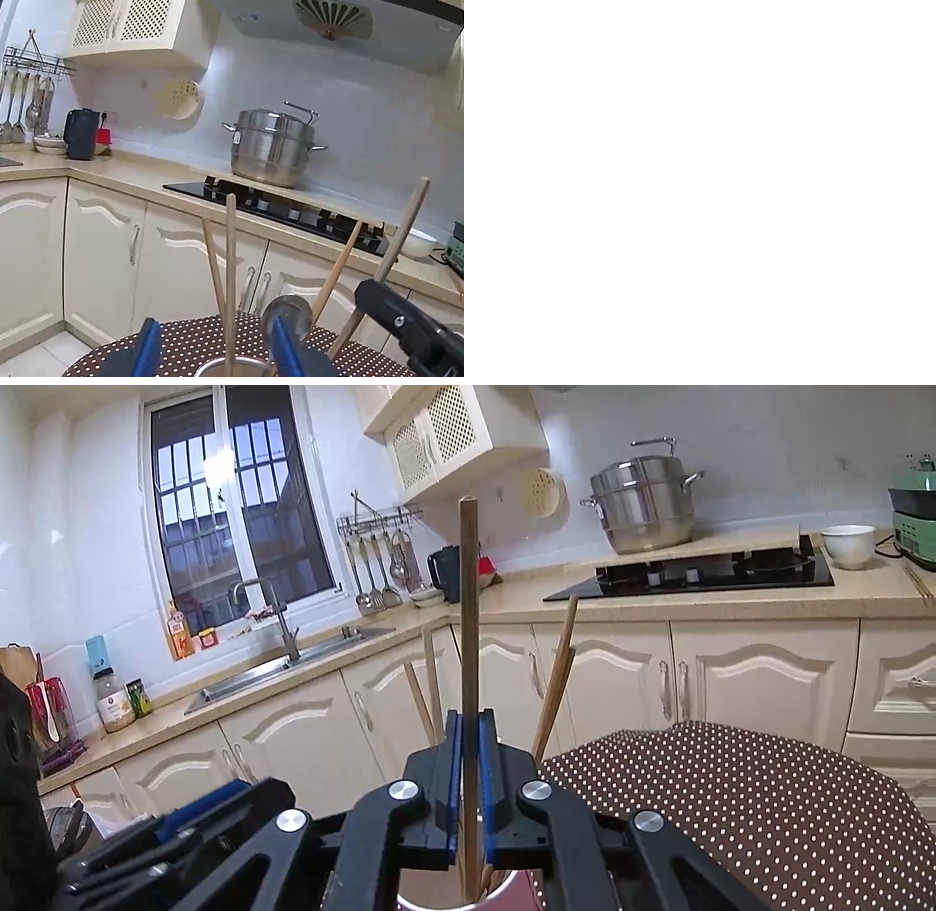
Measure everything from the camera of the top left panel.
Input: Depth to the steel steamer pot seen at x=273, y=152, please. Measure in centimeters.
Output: 103.4 centimeters
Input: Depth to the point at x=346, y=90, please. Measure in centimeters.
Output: 125.9 centimeters
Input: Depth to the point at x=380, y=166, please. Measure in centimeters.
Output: 121.7 centimeters
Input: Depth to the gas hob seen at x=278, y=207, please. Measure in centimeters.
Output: 95.3 centimeters
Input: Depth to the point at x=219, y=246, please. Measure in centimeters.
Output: 87.7 centimeters
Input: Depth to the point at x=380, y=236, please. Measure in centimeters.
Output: 99.2 centimeters
